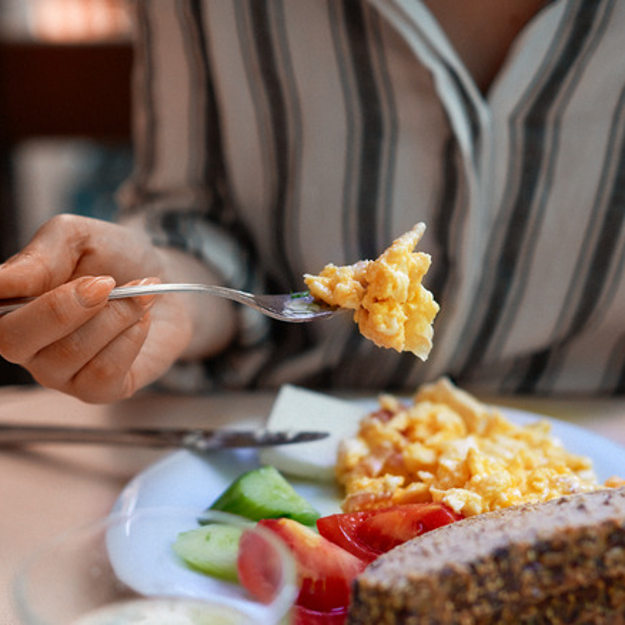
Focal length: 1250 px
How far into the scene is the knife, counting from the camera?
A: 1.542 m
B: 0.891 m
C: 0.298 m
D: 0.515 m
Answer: D
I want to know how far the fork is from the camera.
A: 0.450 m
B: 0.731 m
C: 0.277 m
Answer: A
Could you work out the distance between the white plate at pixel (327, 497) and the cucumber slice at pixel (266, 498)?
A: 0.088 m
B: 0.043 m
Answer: B
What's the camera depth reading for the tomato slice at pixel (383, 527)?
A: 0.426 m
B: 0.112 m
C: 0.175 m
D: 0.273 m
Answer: A
